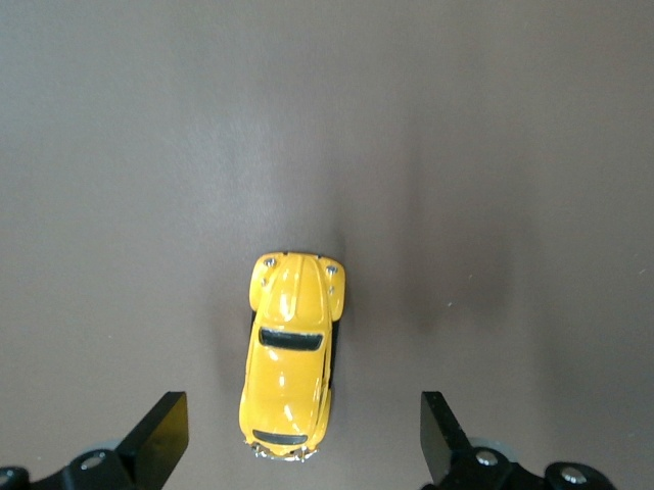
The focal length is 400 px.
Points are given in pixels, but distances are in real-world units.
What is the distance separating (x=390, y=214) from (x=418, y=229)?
0.054 feet

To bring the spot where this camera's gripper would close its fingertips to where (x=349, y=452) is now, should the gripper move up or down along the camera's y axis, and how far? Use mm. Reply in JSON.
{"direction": "down", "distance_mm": 52}

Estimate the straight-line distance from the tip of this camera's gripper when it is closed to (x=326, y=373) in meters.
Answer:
0.021

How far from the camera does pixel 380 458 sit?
0.221 m

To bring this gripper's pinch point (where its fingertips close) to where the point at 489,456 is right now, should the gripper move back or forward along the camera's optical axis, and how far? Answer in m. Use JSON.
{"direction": "back", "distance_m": 0.061}

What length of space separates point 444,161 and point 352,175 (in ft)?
0.160

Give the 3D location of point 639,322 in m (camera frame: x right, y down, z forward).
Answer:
(0.169, 0.040, 0.214)

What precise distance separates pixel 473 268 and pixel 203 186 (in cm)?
15.0

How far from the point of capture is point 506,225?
0.689 feet

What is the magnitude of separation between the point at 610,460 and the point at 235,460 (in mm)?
210

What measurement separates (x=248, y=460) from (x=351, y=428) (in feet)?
0.198

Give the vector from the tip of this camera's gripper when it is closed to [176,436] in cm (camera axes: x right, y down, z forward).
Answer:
(-4.4, 0.4, -2.4)

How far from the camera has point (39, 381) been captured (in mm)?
217

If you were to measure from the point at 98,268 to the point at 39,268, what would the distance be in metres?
0.032

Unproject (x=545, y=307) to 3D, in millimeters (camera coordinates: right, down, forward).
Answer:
(117, 32, 214)

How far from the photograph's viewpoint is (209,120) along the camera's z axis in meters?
0.205

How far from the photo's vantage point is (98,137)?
8.10 inches

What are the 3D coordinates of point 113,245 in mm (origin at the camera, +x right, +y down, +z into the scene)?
(-116, -2, 211)

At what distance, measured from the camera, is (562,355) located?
0.708 feet

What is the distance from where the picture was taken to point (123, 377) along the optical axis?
0.217 metres

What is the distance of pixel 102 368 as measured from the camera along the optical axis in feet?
0.709

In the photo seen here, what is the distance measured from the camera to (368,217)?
21.0 centimetres
